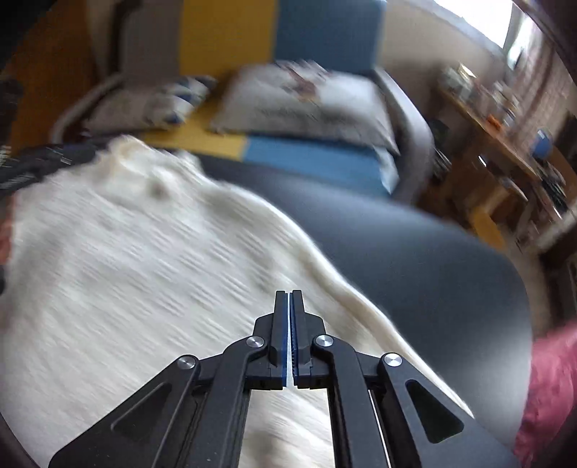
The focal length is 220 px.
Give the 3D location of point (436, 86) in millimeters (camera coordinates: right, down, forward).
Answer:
(751, -759, 698)

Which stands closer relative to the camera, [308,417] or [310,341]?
[310,341]

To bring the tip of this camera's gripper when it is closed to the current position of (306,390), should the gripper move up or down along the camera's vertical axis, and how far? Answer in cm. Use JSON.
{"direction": "down", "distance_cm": 6.5}

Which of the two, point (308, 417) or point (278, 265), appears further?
point (278, 265)

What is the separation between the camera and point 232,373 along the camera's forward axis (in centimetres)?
6.1

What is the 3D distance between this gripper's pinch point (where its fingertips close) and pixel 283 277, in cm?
3.3

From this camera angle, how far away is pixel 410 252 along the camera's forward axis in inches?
7.82

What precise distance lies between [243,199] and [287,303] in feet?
0.335

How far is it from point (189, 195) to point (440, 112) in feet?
4.189

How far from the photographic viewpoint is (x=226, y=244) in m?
0.169

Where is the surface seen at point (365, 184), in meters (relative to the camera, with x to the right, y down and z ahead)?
(0.198, -0.138, 0.505)

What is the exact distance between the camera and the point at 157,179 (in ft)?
0.642

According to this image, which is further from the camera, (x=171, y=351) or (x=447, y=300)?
(x=447, y=300)

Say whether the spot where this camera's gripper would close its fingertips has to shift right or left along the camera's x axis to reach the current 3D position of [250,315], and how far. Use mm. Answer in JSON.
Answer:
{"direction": "left", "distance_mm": 25}

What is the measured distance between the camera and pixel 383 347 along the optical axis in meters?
0.139

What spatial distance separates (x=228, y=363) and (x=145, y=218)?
0.562 feet

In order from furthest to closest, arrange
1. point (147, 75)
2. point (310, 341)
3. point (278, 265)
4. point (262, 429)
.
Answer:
point (147, 75) → point (278, 265) → point (262, 429) → point (310, 341)

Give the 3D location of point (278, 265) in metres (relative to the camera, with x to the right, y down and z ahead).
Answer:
(-0.004, 0.019, 0.164)

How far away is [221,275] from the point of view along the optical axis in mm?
160

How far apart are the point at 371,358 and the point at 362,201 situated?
0.186 meters

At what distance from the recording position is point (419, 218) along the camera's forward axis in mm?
224

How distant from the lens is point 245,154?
20.79 inches

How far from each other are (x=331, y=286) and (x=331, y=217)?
0.258 ft

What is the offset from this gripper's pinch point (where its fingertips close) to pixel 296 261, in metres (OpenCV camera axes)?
(0.008, -0.021, 0.036)

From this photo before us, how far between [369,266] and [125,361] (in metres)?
0.219

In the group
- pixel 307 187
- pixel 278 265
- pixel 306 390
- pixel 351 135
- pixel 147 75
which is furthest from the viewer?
pixel 147 75

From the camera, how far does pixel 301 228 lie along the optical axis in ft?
0.661
